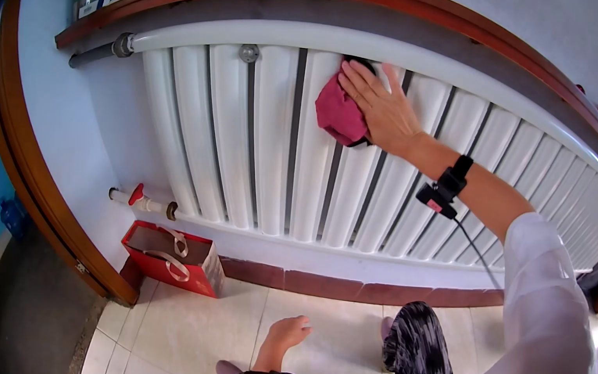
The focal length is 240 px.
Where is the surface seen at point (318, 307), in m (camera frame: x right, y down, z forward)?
(0.071, 0.489, 0.892)

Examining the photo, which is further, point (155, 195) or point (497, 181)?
point (155, 195)

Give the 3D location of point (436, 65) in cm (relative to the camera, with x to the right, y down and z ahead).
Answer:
(21.5, -19.9, 30.4)

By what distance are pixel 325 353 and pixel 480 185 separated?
808 millimetres

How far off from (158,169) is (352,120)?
530mm

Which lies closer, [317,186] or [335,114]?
[335,114]

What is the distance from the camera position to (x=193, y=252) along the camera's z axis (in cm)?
77.4

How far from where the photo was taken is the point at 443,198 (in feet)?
1.03

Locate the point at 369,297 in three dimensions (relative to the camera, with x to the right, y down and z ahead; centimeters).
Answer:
(28.4, 45.5, 88.9)

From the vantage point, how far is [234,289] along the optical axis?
934 millimetres

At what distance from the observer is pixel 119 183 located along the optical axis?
27.52 inches

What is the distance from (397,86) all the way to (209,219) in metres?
0.57

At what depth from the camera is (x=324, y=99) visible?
0.34 m

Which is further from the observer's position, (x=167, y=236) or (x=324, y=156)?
(x=167, y=236)

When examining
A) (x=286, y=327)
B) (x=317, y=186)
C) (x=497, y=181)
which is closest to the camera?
(x=497, y=181)

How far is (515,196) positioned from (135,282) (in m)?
1.24

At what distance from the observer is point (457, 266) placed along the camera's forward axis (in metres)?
0.58

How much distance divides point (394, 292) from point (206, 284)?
744mm

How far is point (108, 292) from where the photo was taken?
2.443ft

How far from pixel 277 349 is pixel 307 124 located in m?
0.40

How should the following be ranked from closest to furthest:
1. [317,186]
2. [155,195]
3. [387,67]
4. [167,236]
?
[387,67] → [317,186] → [155,195] → [167,236]

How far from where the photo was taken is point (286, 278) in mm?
895

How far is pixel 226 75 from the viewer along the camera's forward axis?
373mm
